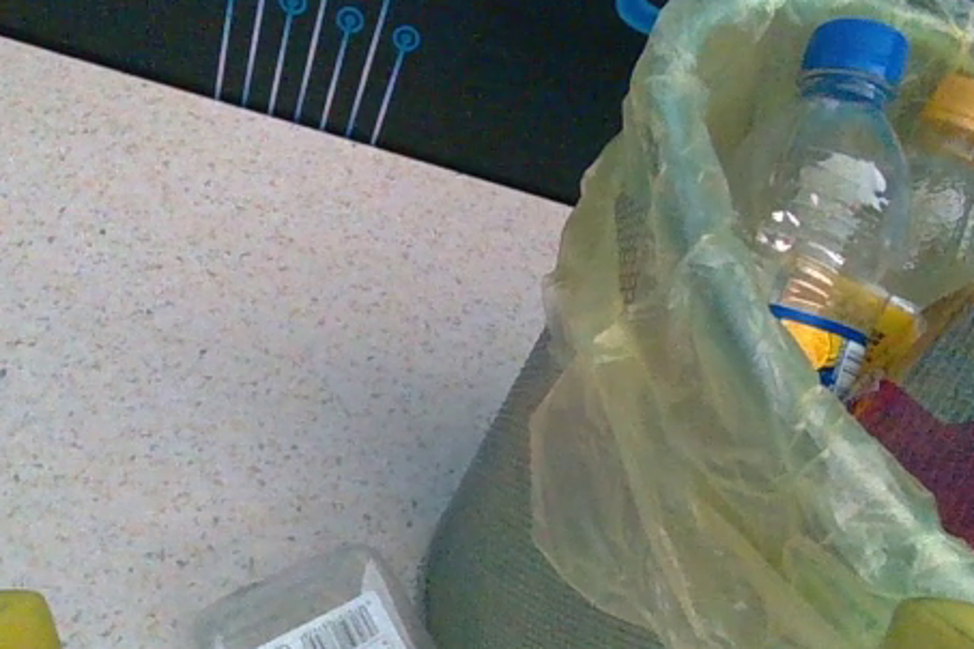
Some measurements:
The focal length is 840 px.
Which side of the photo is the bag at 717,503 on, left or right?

right

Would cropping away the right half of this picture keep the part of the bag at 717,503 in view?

no

